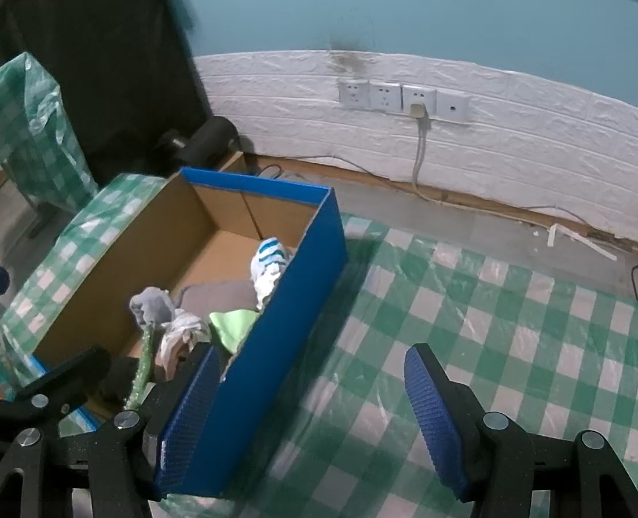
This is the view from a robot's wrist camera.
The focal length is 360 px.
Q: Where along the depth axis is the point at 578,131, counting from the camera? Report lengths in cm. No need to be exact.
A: About 62 cm.
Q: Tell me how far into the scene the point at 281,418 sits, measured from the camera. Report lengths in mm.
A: The camera is 307 mm from the point at 281,418.
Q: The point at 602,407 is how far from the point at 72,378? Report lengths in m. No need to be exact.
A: About 0.44 m, straight-line.
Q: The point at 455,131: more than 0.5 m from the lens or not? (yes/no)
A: Yes.
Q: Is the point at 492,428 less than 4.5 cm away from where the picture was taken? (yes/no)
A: No.
